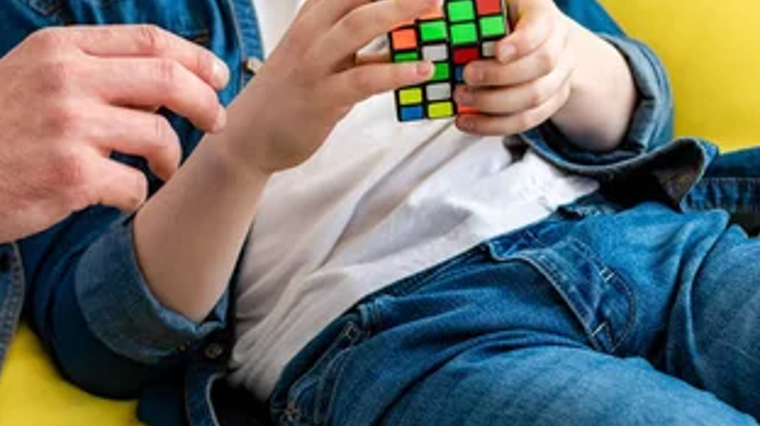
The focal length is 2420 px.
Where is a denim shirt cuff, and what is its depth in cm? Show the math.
Location: (132, 303)
Endpoints: (84, 256), (181, 351)
Size in pixels = √((181 - 84)² + (351 - 256)²) = 136 px
Actual size ≈ 7.5 cm
Distance = focal length · actual size / size in pixels = 2420 · 7.5 / 136 = 133.5 cm
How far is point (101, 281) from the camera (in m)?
1.33
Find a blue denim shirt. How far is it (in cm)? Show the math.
Location: (227, 23)
Endpoints: (23, 249), (615, 30)
Size in pixels = √((615 - 23)² + (249 - 30)²) = 631 px
Actual size ≈ 37.4 cm
Distance = focal length · actual size / size in pixels = 2420 · 37.4 / 631 = 143.4 cm
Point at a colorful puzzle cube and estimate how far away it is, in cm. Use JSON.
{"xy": [451, 32], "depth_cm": 121.5}
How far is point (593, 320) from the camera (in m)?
1.29
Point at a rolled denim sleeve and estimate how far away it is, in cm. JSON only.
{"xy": [86, 249], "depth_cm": 138.7}
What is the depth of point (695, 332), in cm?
130.3
